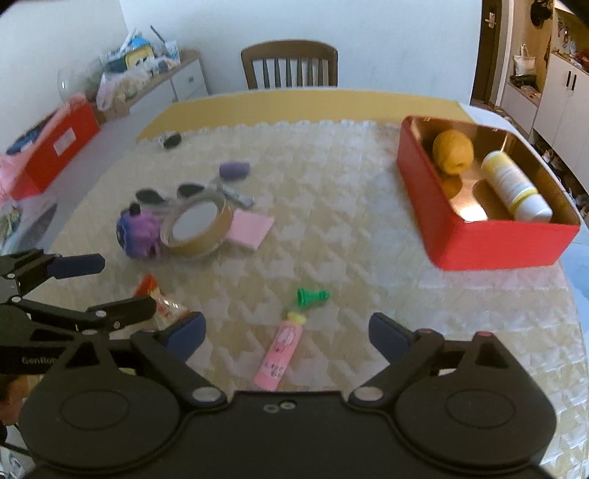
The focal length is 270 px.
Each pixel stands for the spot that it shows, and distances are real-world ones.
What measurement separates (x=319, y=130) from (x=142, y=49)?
96.7 centimetres

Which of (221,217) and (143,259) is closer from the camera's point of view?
(221,217)

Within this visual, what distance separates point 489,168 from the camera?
245 millimetres

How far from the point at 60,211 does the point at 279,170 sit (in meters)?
0.413

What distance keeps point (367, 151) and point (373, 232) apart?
14.5 centimetres

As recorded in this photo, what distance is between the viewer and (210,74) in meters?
1.054

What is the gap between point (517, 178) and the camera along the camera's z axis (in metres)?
0.213

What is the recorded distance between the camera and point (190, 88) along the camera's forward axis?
955mm

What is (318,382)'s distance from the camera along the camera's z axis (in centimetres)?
17.7

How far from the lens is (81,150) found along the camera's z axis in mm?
533

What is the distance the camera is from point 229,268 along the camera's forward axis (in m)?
0.246

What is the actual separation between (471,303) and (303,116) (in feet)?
1.232

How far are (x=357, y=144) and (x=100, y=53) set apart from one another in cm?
108.9

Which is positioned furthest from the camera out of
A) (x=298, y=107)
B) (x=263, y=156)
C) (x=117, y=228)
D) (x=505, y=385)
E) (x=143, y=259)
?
(x=298, y=107)

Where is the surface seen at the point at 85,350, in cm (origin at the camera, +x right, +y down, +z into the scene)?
(-6.5, 3.2, 6.6)

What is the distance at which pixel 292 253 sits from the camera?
9.79 inches

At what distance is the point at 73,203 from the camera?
373mm

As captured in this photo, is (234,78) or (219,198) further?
(234,78)

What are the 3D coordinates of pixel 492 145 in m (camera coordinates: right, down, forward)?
(0.280, -0.146, 0.278)

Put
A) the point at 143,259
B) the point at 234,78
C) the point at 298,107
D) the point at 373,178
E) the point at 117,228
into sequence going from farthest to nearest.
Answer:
the point at 234,78
the point at 298,107
the point at 373,178
the point at 143,259
the point at 117,228

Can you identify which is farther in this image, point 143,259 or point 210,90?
point 210,90

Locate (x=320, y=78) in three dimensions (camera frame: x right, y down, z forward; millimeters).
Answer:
(126, -691, 930)

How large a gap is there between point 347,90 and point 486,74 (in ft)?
9.244
